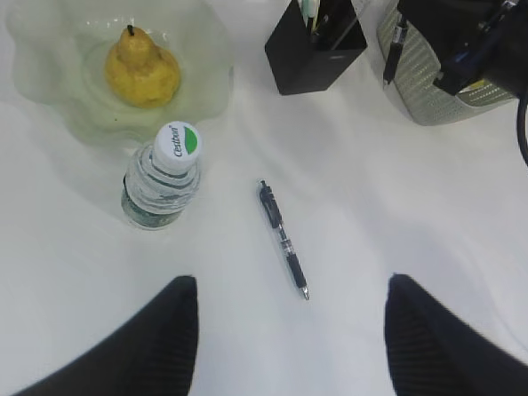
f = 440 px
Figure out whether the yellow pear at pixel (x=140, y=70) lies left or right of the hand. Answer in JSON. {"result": "left"}
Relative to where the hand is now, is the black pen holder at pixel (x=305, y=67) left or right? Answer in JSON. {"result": "right"}
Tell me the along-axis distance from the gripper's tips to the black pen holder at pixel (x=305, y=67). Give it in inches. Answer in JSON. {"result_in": 16.8}
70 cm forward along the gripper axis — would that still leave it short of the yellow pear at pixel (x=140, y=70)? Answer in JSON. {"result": false}
